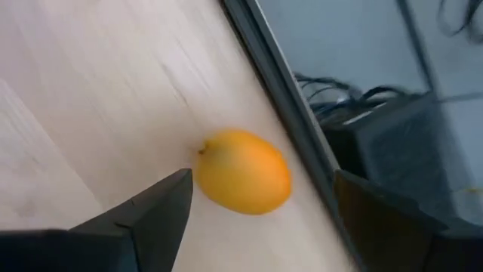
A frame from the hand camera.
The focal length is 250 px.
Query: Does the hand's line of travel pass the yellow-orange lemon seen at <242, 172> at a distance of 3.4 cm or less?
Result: yes
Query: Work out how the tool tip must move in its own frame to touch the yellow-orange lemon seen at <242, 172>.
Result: left by 1.1 cm, down by 2.1 cm, forward by 4.4 cm
